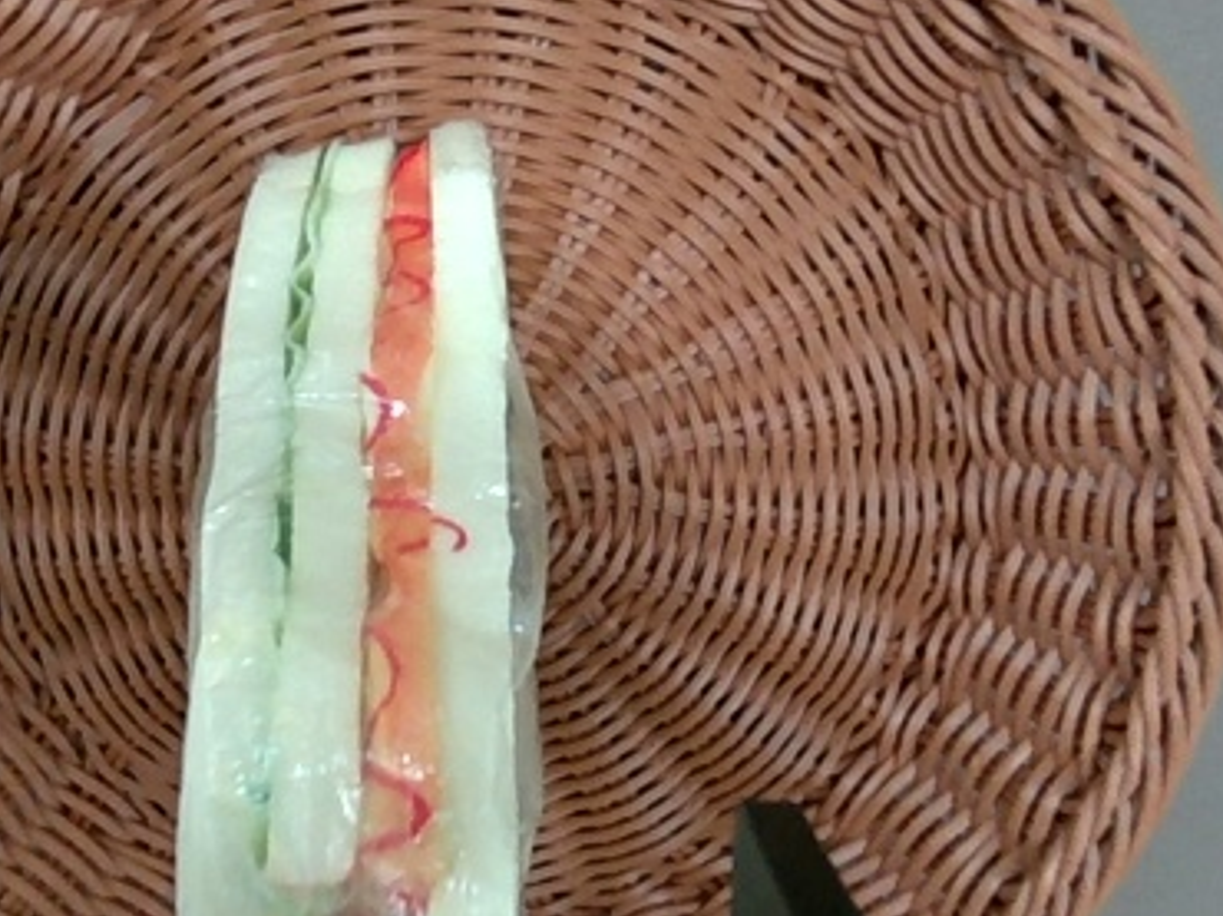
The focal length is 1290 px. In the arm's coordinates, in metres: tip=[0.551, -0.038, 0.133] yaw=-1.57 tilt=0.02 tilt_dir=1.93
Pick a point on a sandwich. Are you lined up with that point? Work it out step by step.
Sandwich: pixel (361, 593)
Spot straight below the gripper: (376, 768)
Gap right in the image ≈ -0.004 m
Gap up in the image ≈ 0.019 m
Image right, in the arm's axes = (cos(yaw), sin(yaw)) = (cos(-1.57), sin(-1.57)) = (0.001, -1.000)
Image up, in the arm's axes = (-sin(yaw), cos(yaw)) = (1.000, 0.001)
Move = gap right * image right + gap up * image up = -0.004 * (0.001, -1.000) + 0.019 * (1.000, 0.001) = (0.019, 0.004) m
New position = tip + move = (0.551, -0.038) + (0.019, 0.004) = (0.570, -0.034) m
Length of the move = sqrt(0.019^2 + 0.004^2) = 0.019 m
Lined up (within 0.02 m)? 0.019 < 0.02, so yes
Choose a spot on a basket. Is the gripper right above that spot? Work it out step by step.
Basket: pixel (884, 428)
Spot straight below the gripper: (376, 768)
Gap right in the image ≈ 0.100 m
Gap up in the image ≈ 0.028 m
Image right, in the arm's axes = (cos(yaw), sin(yaw)) = (cos(-1.57), sin(-1.57)) = (0.001, -1.000)
Image up, in the arm's axes = (-sin(yaw), cos(yaw)) = (1.000, 0.001)
Move = gap right * image right + gap up * image up = 0.100 * (0.001, -1.000) + 0.028 * (1.000, 0.001) = (0.028, -0.100) m
New position = tip + move = (0.551, -0.038) + (0.028, -0.100) = (0.579, -0.138) m
Length of the move = sqrt(0.028^2 + (-0.100)^2) = 0.104 m
Lined up (within 0.02 m)? 0.104 >= 0.02, so no
